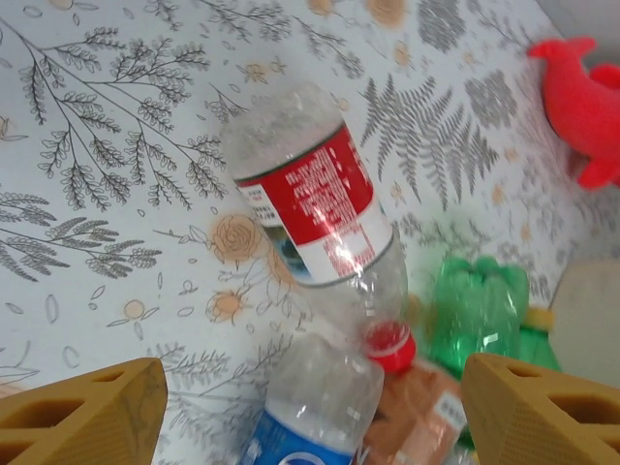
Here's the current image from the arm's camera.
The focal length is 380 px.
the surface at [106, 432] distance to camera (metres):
0.07
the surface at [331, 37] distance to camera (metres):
0.25
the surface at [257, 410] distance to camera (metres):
0.23
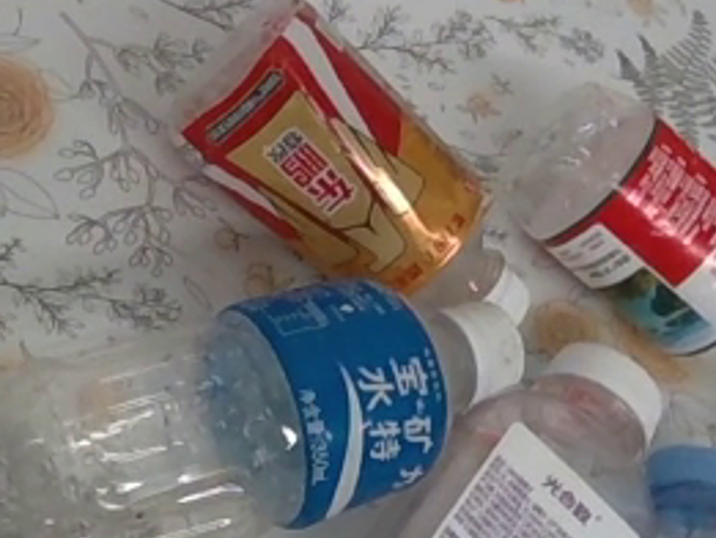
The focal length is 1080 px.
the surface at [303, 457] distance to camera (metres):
0.29
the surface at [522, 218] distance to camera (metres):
0.39
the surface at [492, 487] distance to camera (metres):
0.33
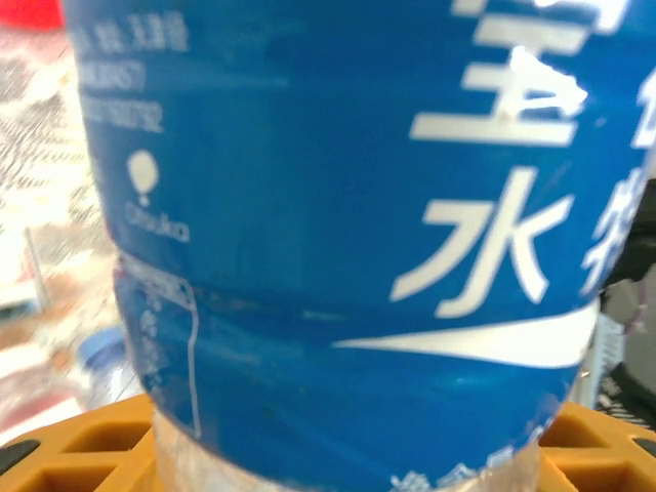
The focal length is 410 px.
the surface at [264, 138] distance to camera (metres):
0.05
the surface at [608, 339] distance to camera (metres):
0.49
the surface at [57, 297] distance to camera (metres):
0.32
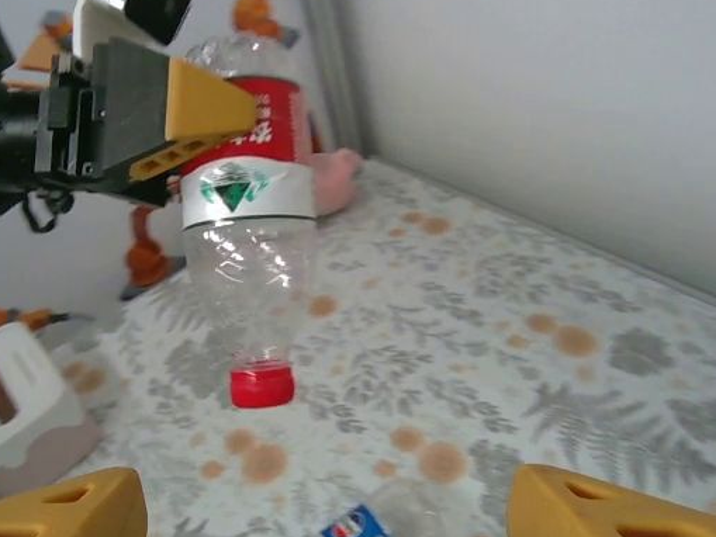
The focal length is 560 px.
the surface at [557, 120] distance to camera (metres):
0.69
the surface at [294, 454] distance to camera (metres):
0.54
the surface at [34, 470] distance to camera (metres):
0.54
